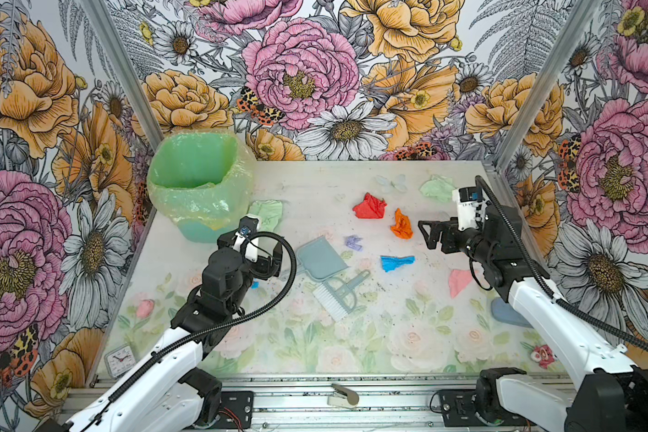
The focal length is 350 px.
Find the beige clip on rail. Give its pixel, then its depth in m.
(345, 397), 0.754 m
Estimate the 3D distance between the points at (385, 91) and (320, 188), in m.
0.374
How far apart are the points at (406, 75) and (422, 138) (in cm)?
26.0
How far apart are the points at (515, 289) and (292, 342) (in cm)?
51.8
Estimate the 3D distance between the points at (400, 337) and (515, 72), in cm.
81.8
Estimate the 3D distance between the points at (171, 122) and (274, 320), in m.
0.709
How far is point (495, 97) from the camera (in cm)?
108.2
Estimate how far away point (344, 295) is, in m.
0.923
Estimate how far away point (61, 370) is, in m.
0.750
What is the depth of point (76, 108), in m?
0.798
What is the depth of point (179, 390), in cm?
62.7
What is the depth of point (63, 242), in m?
0.756
